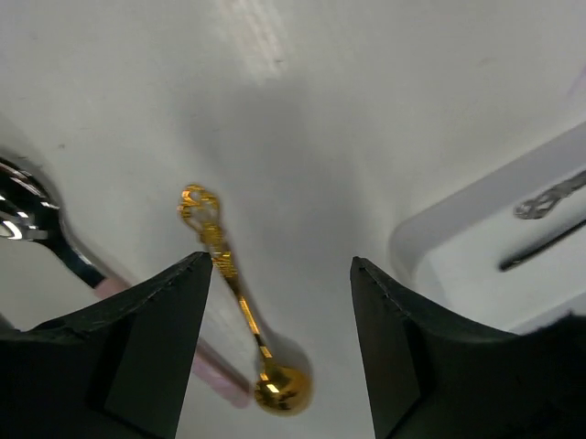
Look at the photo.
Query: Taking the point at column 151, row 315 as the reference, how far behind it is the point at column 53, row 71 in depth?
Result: Around 7.4cm.
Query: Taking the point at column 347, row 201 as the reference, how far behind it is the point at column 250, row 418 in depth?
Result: Around 4.0cm.
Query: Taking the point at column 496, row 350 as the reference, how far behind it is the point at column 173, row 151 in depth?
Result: Around 13.6cm.
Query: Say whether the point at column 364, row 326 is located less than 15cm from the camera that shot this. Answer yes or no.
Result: Yes.
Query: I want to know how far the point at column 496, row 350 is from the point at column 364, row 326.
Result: Around 7.5cm.
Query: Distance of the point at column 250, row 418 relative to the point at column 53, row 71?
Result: Around 22.7cm.
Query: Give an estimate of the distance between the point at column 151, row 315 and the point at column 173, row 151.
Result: Around 11.0cm.
